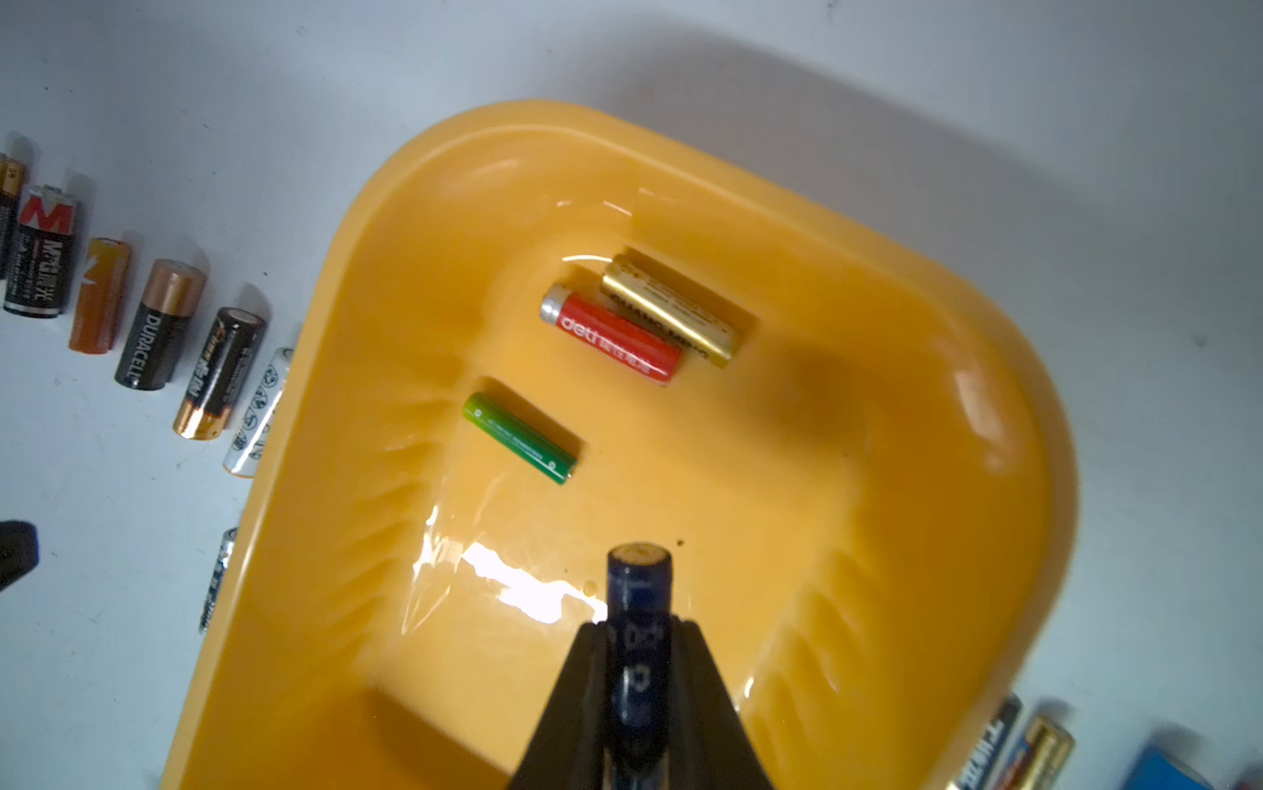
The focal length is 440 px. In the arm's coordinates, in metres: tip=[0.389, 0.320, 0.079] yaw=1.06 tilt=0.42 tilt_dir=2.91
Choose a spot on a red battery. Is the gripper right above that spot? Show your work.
Red battery: at (568, 311)
Spot straight below the gripper: (632, 645)
Offset right in the image ≈ -0.027 m
Offset up in the image ≈ 0.072 m
Image right, in the arm's axes = (cos(yaw), sin(yaw)) = (cos(1.06), sin(1.06)) = (0.489, 0.872)
Image up, in the arm's axes = (-sin(yaw), cos(yaw)) = (-0.872, 0.489)
Move = offset right × image right + offset up × image up = -0.027 × (0.489, 0.872) + 0.072 × (-0.872, 0.489) = (-0.076, 0.012) m
Target = tip + move = (0.389, 0.320) + (-0.076, 0.012) = (0.313, 0.332) m
Distance to move = √((-0.076)² + 0.012²) = 0.077 m
Lined up (within 0.02 m)? 0.077 ≥ 0.02, so no
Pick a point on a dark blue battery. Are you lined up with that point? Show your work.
Dark blue battery: at (638, 594)
Spot straight below the gripper: (632, 645)
Offset right in the image ≈ 0.003 m
Offset up in the image ≈ 0.018 m
Image right, in the arm's axes = (cos(yaw), sin(yaw)) = (cos(1.06), sin(1.06)) = (0.489, 0.872)
Image up, in the arm's axes = (-sin(yaw), cos(yaw)) = (-0.872, 0.489)
Move = offset right × image right + offset up × image up = 0.003 × (0.489, 0.872) + 0.018 × (-0.872, 0.489) = (-0.014, 0.011) m
Target = tip + move = (0.389, 0.320) + (-0.014, 0.011) = (0.375, 0.331) m
Distance to move = √((-0.014)² + 0.011²) = 0.018 m
Lined up (within 0.02 m)? 0.018 < 0.02, so yes
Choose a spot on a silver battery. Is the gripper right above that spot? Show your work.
Silver battery: at (247, 446)
Spot straight below the gripper: (632, 645)
Offset right in the image ≈ -0.157 m
Offset up in the image ≈ 0.025 m
Image right, in the arm's axes = (cos(yaw), sin(yaw)) = (cos(1.06), sin(1.06)) = (0.489, 0.872)
Image up, in the arm's axes = (-sin(yaw), cos(yaw)) = (-0.872, 0.489)
Move = offset right × image right + offset up × image up = -0.157 × (0.489, 0.872) + 0.025 × (-0.872, 0.489) = (-0.099, -0.125) m
Target = tip + move = (0.389, 0.320) + (-0.099, -0.125) = (0.290, 0.195) m
Distance to move = √((-0.099)² + (-0.125)²) = 0.159 m
Lined up (within 0.02 m)? 0.159 ≥ 0.02, so no
